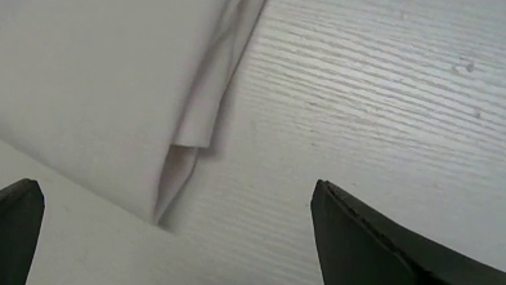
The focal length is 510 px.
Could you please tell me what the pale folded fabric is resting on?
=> The pale folded fabric is resting on a light, grained surface.
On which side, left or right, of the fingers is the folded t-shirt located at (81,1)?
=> left
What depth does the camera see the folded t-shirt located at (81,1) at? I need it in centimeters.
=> 32.0 centimeters
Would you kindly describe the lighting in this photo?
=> The lighting is rather dim and greyish, with a soft sheen on the right side of the surface.
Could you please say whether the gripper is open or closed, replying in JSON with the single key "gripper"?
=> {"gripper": "open"}
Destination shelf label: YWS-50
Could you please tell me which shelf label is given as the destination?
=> The destination shelf label is YWS-50.
